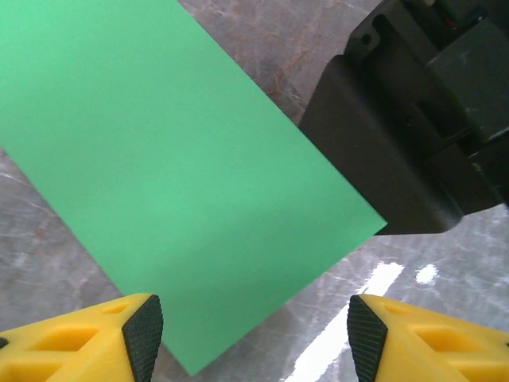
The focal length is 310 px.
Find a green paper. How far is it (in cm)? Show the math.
Pixel: (200, 199)
Edges: (63, 219), (242, 71)
Span in the image = √((242 − 63)² + (219 − 71)²) = 232 px
Physical span ≈ 9.1 cm
Depth = focal length × physical span / span in the image = 310 × 9.1 / 232 = 12.2 cm
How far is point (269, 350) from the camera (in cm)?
13.4
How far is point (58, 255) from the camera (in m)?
0.13
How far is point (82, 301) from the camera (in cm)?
12.6
